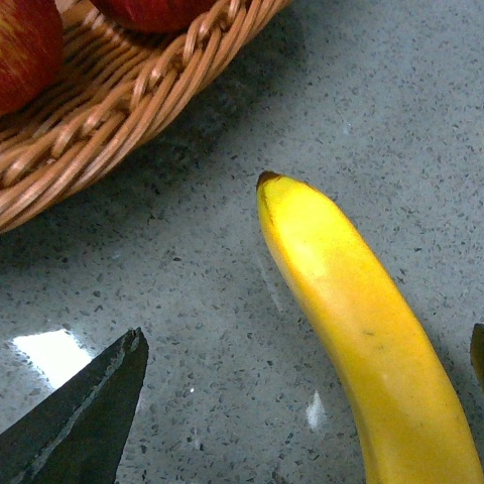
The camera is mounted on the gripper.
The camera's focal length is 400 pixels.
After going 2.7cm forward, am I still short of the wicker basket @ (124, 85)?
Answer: yes
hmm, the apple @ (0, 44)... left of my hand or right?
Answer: Left, that's it.
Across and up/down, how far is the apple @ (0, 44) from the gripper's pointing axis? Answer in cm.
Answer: You'd move 9.1cm left and 6.2cm up.
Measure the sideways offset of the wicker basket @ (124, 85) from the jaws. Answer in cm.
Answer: 5.0cm left, more or less.
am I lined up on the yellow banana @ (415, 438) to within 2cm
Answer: no
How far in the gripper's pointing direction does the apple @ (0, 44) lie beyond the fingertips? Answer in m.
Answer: 0.064m more.
